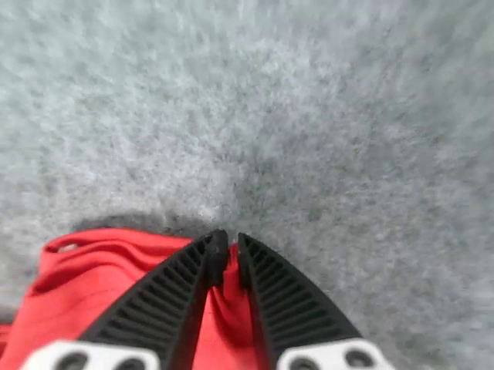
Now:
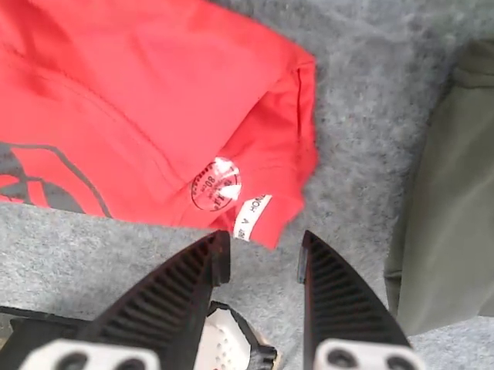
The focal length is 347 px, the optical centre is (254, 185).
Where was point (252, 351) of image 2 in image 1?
out of view
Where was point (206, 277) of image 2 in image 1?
on the gripper
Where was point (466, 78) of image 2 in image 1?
out of view
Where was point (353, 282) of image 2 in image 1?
on the gripper
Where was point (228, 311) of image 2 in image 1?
out of view
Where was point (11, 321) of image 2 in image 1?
out of view
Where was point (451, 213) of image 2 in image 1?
out of view
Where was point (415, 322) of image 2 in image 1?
out of view
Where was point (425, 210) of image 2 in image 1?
out of view
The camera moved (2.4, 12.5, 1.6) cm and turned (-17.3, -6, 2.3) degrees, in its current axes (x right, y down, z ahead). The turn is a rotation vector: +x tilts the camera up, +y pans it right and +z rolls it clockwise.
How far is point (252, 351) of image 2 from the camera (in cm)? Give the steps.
Match in image 1: out of view, so can't triangulate
Depth ≈ 28.8 cm
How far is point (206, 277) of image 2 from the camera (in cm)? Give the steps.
Match in image 1: it moves with the camera, so can't triangulate
Depth ≈ 11.2 cm
